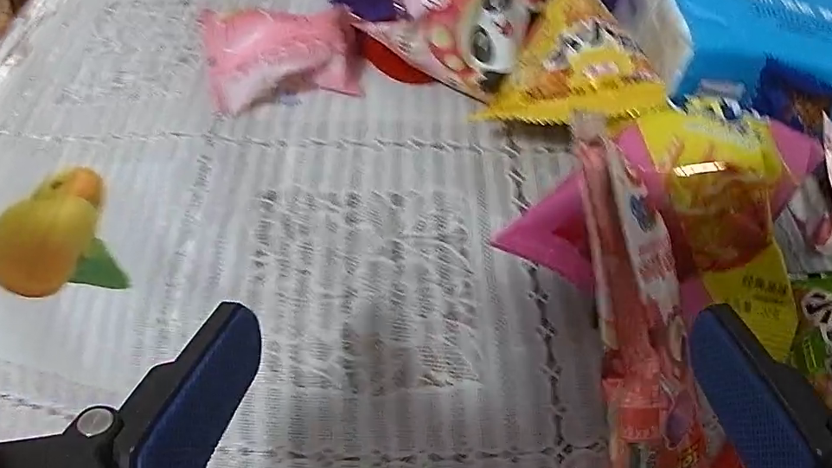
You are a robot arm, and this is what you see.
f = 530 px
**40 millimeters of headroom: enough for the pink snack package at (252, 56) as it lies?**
Yes.

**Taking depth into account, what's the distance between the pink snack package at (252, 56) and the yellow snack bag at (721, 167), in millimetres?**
184

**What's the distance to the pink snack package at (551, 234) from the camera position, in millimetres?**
159

